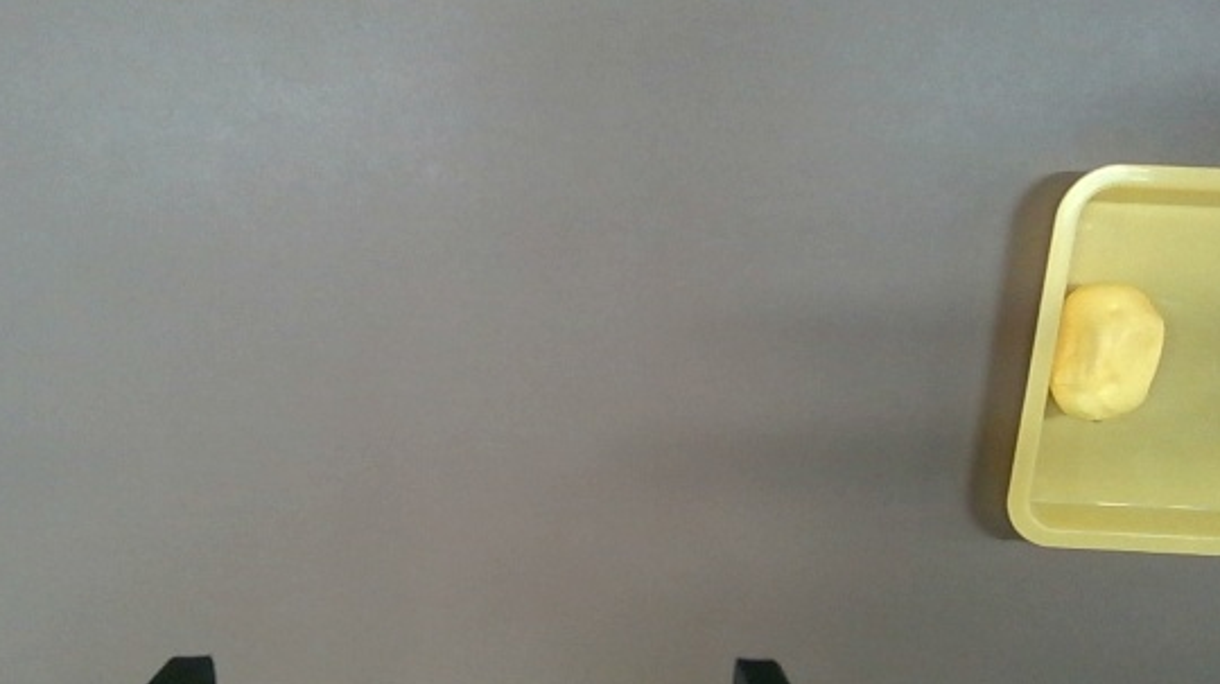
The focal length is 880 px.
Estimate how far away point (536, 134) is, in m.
0.582
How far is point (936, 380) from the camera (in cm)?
60.7
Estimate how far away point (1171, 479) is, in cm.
61.4
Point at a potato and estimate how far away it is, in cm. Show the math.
Pixel: (1114, 330)
Endpoints: (1097, 418), (1120, 285)
Apparent size = √((1120 − 1097)² + (418 − 285)²) = 135 px
Actual size ≈ 8.7 cm
Depth = focal length × actual size ÷ apparent size = 880 × 8.7 ÷ 135 = 56.7 cm
